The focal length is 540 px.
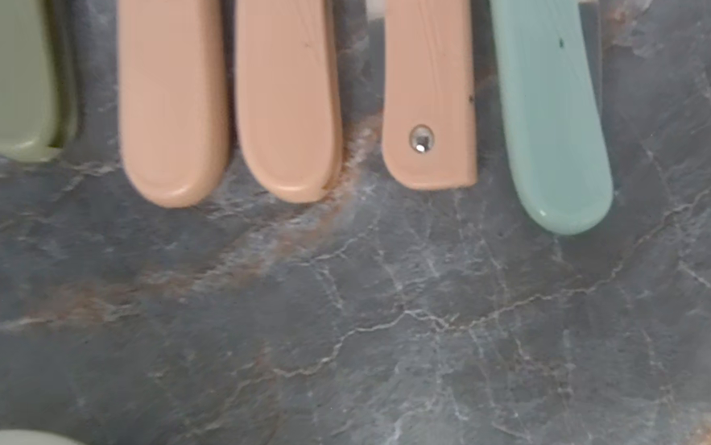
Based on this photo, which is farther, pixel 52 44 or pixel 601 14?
pixel 52 44

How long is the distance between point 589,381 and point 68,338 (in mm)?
134

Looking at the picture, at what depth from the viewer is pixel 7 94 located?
0.149m

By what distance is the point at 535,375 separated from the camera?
0.128 metres

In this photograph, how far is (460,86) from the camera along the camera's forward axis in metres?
0.122

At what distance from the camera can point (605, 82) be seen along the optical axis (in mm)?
122

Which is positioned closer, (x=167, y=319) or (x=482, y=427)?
(x=482, y=427)

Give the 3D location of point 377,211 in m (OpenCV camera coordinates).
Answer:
(0.006, -0.002, 0.138)

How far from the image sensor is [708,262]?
0.116 metres

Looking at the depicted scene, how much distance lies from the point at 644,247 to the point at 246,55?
102 mm

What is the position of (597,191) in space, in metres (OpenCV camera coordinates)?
(0.055, -0.007, 0.115)

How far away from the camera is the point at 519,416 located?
0.130 meters

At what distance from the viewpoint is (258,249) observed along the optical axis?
0.146 meters

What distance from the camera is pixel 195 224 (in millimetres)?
150

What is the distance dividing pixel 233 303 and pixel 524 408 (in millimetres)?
78

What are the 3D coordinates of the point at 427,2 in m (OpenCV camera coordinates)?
(0.017, -0.045, 0.124)

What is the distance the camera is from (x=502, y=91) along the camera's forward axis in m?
0.122

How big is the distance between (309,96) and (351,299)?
0.046 m

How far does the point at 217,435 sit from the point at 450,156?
3.58 inches

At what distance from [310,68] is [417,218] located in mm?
40
